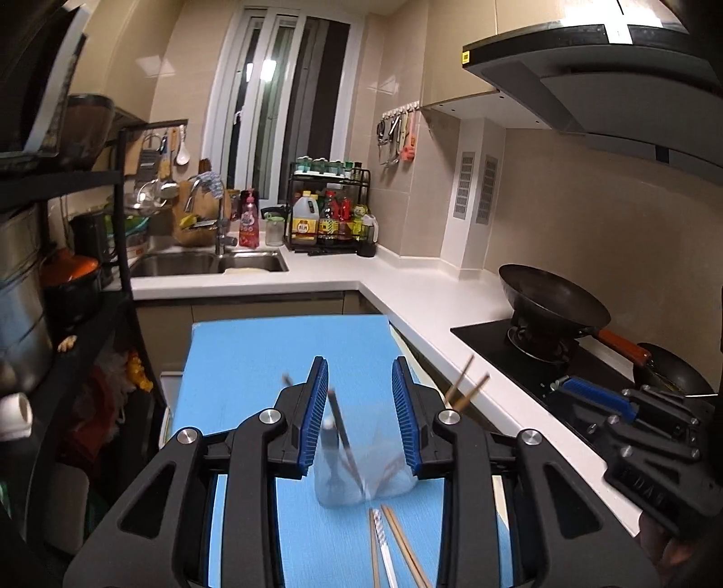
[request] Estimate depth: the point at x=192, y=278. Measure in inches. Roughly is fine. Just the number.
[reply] 33
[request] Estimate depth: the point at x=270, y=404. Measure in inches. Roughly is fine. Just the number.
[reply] 18
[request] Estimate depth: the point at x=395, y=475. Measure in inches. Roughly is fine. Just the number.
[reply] 12
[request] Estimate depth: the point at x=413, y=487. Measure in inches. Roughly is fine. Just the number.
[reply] 13
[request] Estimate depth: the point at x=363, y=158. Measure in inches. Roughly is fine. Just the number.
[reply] 55
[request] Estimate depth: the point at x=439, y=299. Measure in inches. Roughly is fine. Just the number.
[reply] 36
